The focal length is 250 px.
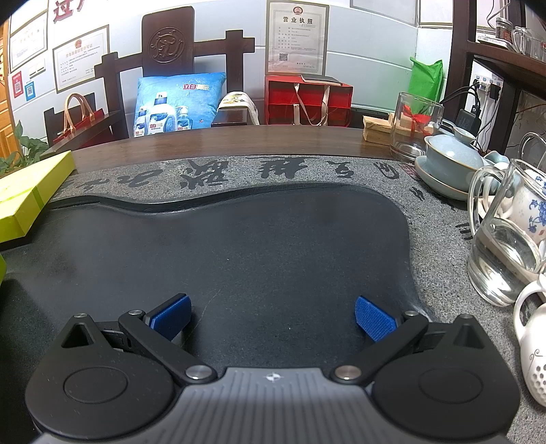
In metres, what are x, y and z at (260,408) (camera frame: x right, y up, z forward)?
(-0.002, -0.035, 0.043)

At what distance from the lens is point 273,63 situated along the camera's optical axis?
1.093 m

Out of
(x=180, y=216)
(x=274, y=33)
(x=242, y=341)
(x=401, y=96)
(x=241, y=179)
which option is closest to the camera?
(x=242, y=341)

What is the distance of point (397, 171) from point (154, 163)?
32.4cm

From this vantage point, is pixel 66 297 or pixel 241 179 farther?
pixel 241 179

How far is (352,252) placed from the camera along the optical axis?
0.187 metres

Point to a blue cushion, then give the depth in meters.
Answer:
[177, 102], 0.865 meters

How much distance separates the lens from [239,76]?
3.196 feet

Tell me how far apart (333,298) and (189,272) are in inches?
3.91

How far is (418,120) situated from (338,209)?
0.242m

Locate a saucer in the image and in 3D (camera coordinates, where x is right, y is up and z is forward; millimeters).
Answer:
(436,183), at (189, 61, 244)

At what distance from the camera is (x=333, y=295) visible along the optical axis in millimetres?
156

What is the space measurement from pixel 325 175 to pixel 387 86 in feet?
4.463

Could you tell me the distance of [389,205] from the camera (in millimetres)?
236

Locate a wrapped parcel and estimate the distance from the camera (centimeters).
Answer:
[379,130], 37.0 centimeters

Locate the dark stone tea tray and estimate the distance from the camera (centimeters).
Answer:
(266, 246), 19.2 centimeters

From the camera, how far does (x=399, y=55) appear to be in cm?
105.7

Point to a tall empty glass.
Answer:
(413,126)

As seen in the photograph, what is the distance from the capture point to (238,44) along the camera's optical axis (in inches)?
34.43

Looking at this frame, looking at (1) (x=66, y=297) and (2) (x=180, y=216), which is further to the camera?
(2) (x=180, y=216)

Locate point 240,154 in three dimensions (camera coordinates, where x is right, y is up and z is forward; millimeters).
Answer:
(-41, 107, 318)

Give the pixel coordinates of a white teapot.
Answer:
(536, 345)

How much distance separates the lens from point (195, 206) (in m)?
0.236
